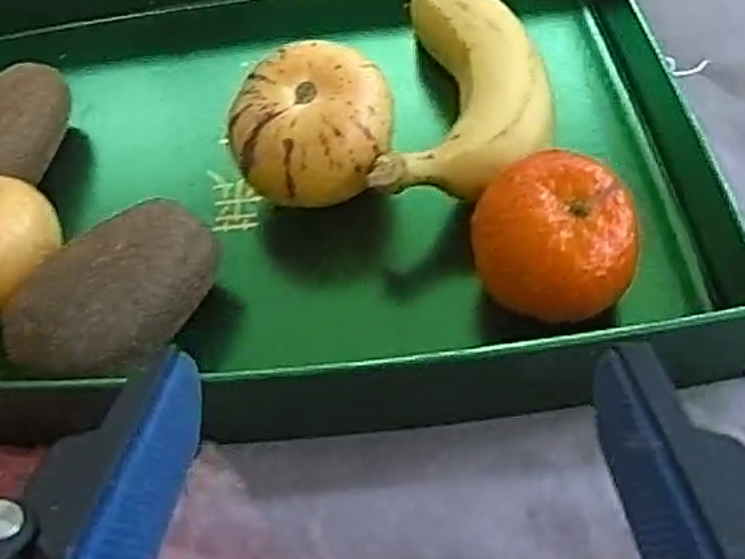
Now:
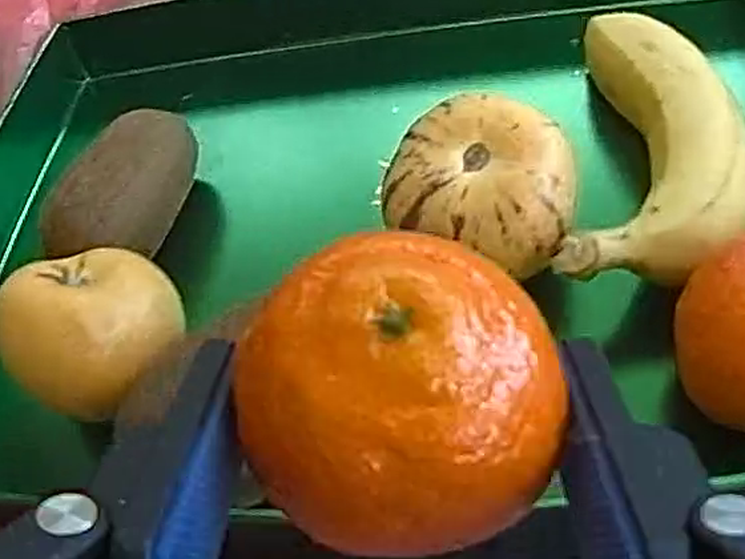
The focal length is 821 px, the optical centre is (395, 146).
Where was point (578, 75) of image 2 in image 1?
[407, 33]
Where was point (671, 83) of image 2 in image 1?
[478, 35]
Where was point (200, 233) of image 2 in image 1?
[74, 165]
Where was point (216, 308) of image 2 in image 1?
[88, 224]
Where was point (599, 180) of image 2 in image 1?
[418, 116]
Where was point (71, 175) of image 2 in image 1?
out of view
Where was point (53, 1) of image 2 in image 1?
out of view
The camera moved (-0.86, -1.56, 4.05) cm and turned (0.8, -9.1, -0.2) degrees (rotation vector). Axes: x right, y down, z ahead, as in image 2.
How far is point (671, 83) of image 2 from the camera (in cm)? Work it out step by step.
Match in image 1: (478, 35)
Lens distortion: too large to triangulate
Estimated depth: about 23.4 cm
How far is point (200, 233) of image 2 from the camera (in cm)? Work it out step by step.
Match in image 1: (74, 165)
Lens distortion: too large to triangulate
Estimated depth: about 26.6 cm
